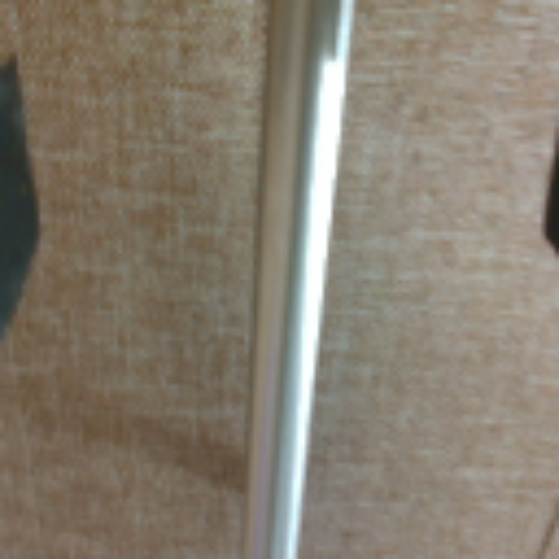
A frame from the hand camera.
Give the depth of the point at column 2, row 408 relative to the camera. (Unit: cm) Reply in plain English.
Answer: From the lens, the point at column 2, row 408 is about 13.0 cm away.
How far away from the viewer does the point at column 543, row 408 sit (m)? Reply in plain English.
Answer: Measured from the camera, the point at column 543, row 408 is 0.141 m away.
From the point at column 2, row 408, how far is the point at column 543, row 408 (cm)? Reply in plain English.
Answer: The point at column 2, row 408 and the point at column 543, row 408 are 13.5 cm apart.
